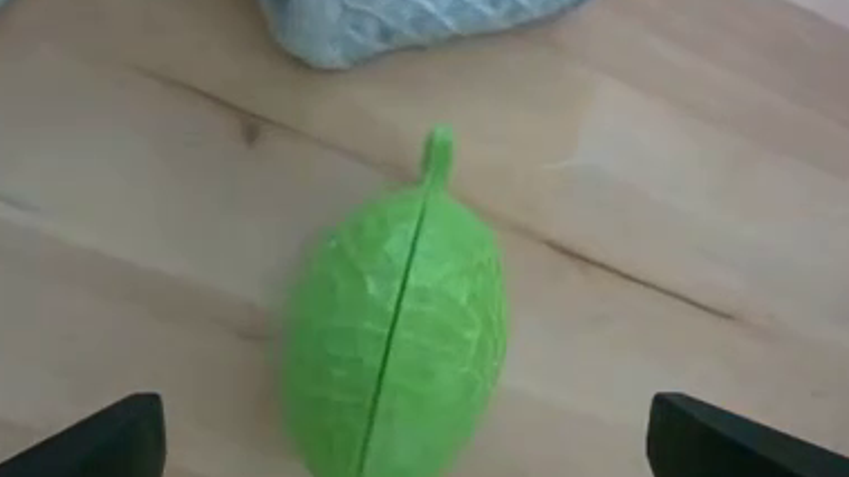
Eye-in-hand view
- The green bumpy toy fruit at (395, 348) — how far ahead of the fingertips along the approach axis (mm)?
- 35 millimetres more.
